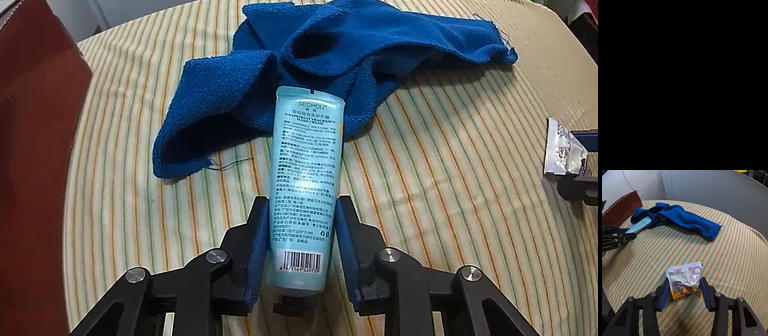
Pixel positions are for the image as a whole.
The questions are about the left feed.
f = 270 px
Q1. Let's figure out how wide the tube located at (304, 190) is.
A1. Approximately 1.2 inches.

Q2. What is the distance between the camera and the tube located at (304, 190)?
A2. Approximately 4.5 inches.

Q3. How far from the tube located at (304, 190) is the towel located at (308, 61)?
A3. Approximately 2.8 inches.

